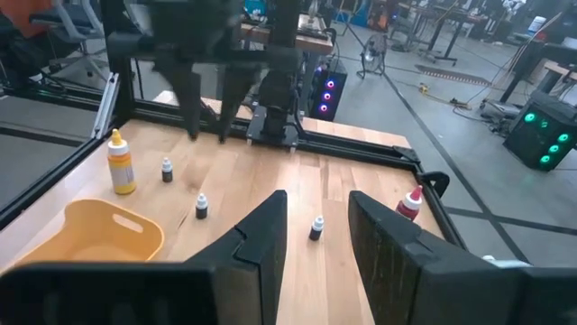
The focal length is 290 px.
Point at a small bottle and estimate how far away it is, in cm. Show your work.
Location: (119, 153)
Edge pixels: (114, 129), (125, 193)
Apparent size = √((125 − 114)² + (193 − 129)²) = 65 px
Physical size ≈ 11.2 cm
Depth = focal length × physical size ÷ apparent size = 290 × 11.2 ÷ 65 = 50.0 cm
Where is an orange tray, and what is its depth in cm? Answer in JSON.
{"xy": [106, 234], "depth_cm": 40.3}
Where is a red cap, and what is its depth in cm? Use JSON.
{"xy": [416, 194], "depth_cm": 48.7}
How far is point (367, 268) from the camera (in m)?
0.086
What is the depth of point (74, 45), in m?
2.665
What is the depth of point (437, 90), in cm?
469.2
